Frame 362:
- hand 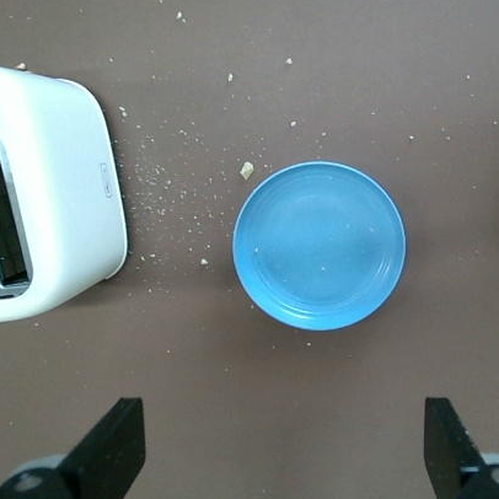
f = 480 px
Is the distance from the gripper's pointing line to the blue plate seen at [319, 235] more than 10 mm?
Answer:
yes
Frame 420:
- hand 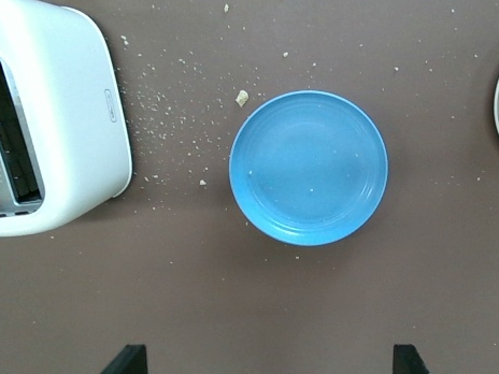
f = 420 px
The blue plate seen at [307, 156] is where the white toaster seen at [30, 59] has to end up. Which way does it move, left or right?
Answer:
right
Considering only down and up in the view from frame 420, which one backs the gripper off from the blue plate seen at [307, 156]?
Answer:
down
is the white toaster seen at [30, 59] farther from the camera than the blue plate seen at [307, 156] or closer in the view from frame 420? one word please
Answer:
closer
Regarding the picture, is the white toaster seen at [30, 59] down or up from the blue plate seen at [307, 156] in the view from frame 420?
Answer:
up
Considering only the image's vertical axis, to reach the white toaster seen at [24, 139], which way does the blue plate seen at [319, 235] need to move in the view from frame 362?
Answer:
up
